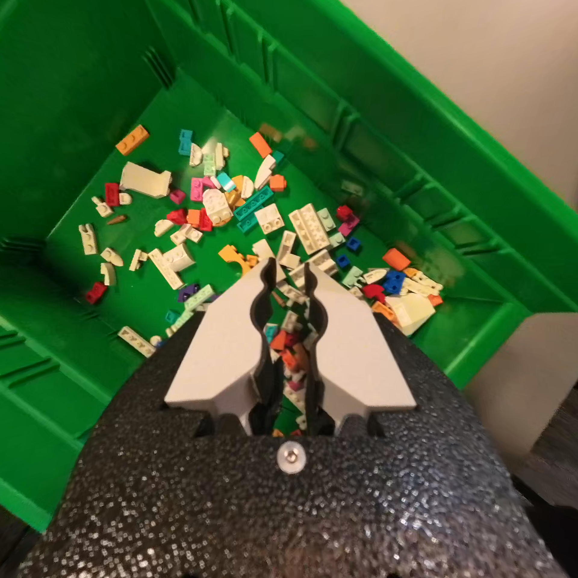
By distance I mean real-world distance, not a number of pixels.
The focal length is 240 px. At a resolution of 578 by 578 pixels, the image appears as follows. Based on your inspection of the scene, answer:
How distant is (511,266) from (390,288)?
6.7 centimetres

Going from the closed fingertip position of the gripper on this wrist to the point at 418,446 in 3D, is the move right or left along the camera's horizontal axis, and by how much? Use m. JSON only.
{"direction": "right", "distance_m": 0.029}

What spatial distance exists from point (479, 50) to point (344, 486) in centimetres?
28.5

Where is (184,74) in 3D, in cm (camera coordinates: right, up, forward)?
(-7.6, 15.6, 17.6)

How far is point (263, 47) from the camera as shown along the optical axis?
0.357 feet

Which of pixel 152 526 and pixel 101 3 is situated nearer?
pixel 152 526

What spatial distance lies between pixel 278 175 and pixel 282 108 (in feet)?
0.147

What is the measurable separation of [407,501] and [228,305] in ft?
0.255

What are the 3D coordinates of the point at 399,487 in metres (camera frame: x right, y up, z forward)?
(0.021, -0.037, 0.046)

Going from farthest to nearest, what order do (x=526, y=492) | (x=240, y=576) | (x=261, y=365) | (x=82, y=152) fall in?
(x=526, y=492)
(x=82, y=152)
(x=261, y=365)
(x=240, y=576)

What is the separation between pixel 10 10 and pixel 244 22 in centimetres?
10.0

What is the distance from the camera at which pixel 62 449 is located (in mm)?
110

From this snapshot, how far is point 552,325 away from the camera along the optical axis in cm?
19.3

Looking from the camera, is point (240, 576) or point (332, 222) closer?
point (240, 576)

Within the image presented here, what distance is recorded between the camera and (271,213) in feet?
0.570

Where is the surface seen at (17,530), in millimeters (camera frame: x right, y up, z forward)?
(-379, -338, 339)

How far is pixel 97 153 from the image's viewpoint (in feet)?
0.562

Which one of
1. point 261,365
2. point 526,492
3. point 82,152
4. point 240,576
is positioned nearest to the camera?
point 240,576

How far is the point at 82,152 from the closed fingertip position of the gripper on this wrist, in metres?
0.160

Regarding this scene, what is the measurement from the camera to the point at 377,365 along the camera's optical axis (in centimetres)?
7.4

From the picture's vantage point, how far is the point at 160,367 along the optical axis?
2.86 inches

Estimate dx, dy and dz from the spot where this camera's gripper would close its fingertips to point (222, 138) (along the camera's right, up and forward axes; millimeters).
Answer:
(-49, 96, 28)

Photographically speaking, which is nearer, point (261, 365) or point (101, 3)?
point (261, 365)

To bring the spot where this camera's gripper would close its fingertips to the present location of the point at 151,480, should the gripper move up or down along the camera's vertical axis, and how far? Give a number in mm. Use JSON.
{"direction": "down", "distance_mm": 52}

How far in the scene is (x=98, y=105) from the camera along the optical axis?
0.153 metres

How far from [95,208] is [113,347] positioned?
0.104 m

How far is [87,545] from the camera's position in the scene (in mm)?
39
